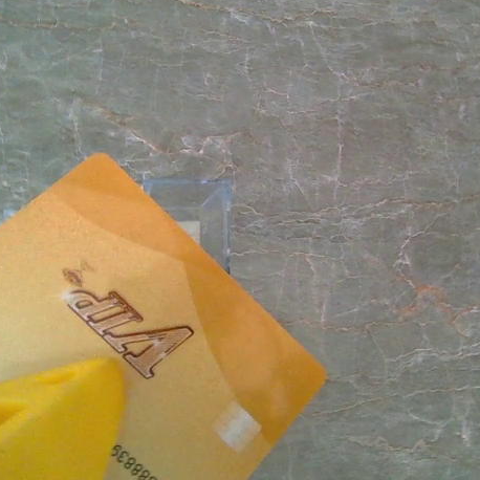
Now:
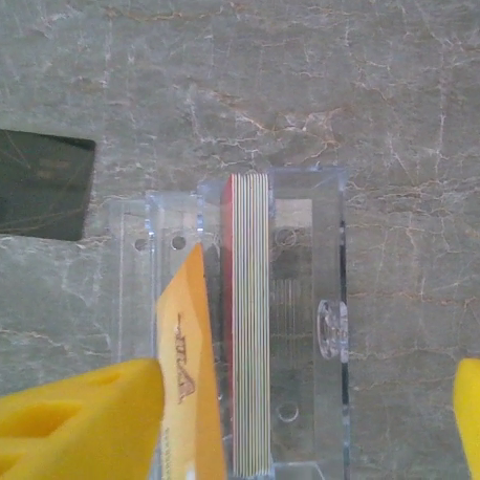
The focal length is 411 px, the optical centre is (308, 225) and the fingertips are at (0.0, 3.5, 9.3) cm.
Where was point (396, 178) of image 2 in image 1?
[296, 204]
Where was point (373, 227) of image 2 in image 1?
[273, 254]
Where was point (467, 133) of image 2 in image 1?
[364, 162]
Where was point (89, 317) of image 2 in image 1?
out of view
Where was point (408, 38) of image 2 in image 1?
[306, 69]
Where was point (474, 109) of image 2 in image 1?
[369, 140]
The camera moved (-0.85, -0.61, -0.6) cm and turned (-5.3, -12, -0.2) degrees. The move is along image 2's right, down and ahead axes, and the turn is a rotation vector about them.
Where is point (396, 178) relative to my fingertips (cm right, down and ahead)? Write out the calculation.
Same point in image 1: (296, 204)
Lens distortion: small
Without the rotation = (296, 204) rotated by (5.3, 12, 0.2) degrees = (383, 165)
Shift in x = 383 − 396 = -13 px
Pixels from centre = 383 − 308 = 75 px
Depth = (focal length × move right − pixels from centre × move ahead) / shift = (411 × (-0.85) − 75 × (-0.6)) / (-13) = (-349.35 − (-45)) / (-13) = -304.35 / (-13) = 23.4 cm
Right of the camera = (x − centre x) × depth / focal length = (396 − 308) × 23.4 / 411 = 5.0 cm
Down from the camera = (y − centre y) × depth / focal length = (178 − 225) × 23.4 / 411 = -2.7 cm
Offset = (right, down, depth) − fingertips = (5.0, -2.7, 23.4) − (0.0, 3.5, 9.3) = (5.0, -6.2, 14.1) cm
Between the fingers? no
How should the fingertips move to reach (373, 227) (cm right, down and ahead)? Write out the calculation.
Same point in image 1: (273, 254)
Lens distortion: small
Without the rotation = (273, 254) rotated by (5.3, 12, 0.2) degrees = (359, 216)
Shift in x = 359 − 373 = -14 px
Pixels from centre = 359 − 308 = 51 px
Depth = (focal length × move right − pixels from centre × move ahead) / shift = (411 × (-0.85) − 51 × (-0.6)) / (-14) = (-349.35 − (-30.6)) / (-14) = -318.75 / (-14) = 22.8 cm
Right of the camera = (x − centre x) × depth / focal length = (373 − 308) × 22.8 / 411 = 3.6 cm
Down from the camera = (y − centre y) × depth / focal length = (227 − 225) × 22.8 / 411 = 0.1 cm
Offset = (right, down, depth) − fingertips = (3.6, 0.1, 22.8) − (0.0, 3.5, 9.3) = (3.6, -3.4, 13.5) cm
Between the fingers? no
